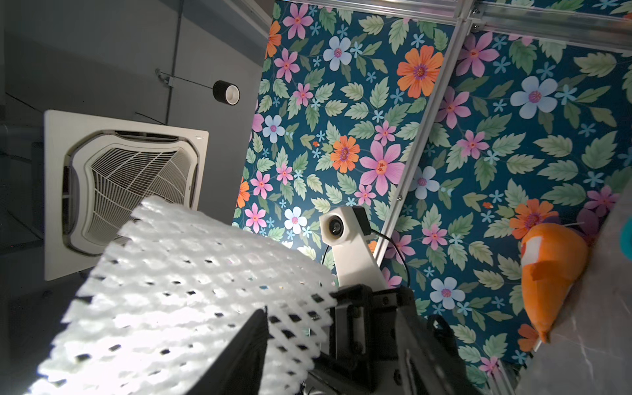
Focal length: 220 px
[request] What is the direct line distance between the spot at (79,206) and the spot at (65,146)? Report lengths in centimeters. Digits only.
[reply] 31.4
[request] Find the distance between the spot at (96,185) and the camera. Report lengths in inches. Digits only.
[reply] 48.5
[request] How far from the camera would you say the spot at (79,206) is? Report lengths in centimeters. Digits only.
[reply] 121.8
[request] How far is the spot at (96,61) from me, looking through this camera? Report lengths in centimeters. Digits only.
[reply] 136.5
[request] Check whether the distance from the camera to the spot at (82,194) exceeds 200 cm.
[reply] No
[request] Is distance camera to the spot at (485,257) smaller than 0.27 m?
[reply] No
